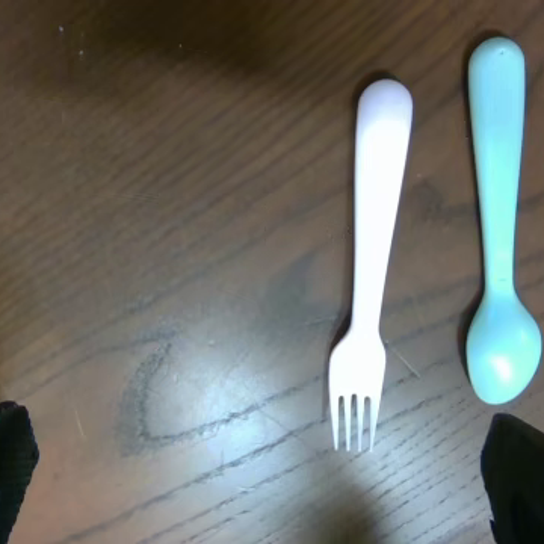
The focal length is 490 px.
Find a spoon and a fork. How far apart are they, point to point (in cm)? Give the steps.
Spoon: pixel (505, 333), depth ≈ 21.2 cm
Fork: pixel (384, 114), depth ≈ 19.2 cm
Gap in the image plane ≈ 10.6 cm
Depth gap = 21.2 - 19.2 = 2.0 cm
Total distance = √(gap in the image plane² + depth gap²) = √(10.6² + 2.0²) = 10.8 cm
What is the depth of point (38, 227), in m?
0.21
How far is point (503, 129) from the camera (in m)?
0.19
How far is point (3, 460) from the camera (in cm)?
8.7
